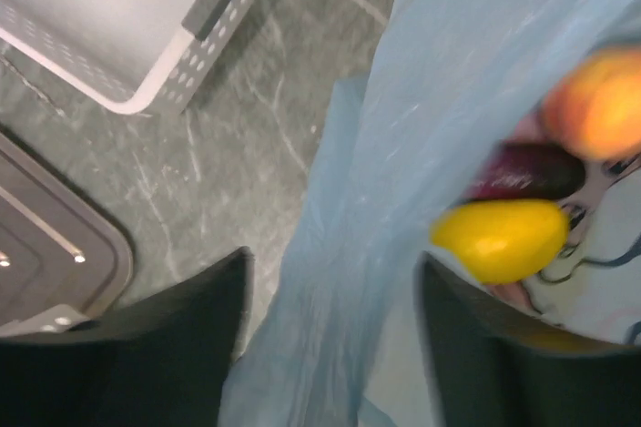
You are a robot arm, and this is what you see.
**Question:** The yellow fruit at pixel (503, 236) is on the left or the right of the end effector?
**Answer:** Relative to my fingers, the yellow fruit at pixel (503, 236) is on my right.

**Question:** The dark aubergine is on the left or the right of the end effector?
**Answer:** Relative to my fingers, the dark aubergine is on my right.

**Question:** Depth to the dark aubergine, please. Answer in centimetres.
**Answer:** The distance from the camera to the dark aubergine is 28.8 centimeters.

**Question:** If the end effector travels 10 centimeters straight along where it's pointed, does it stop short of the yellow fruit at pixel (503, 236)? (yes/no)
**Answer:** No

